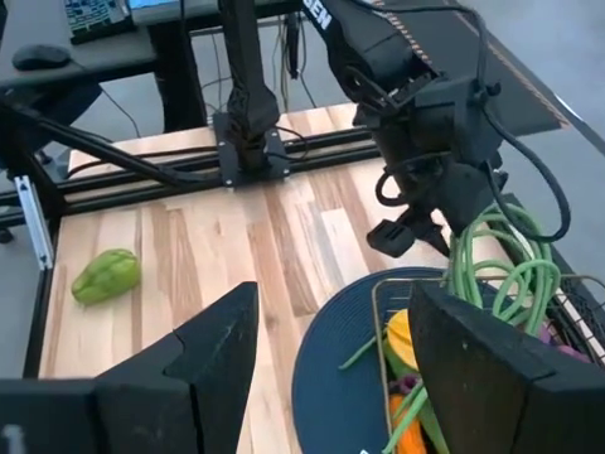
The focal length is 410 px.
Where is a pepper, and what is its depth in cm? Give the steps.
Pixel: (105, 275)
Opposite edges: (94, 257), (114, 296)
Size in pixels = sqrt((114 - 94)^2 + (296 - 257)^2) = 44 px
Actual size ≈ 6.6 cm
Distance = focal length * actual size / size in pixels = 410 * 6.6 / 44 = 61.5 cm
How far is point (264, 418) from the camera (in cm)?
52.2
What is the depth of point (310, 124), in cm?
87.7
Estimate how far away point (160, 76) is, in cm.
104.2
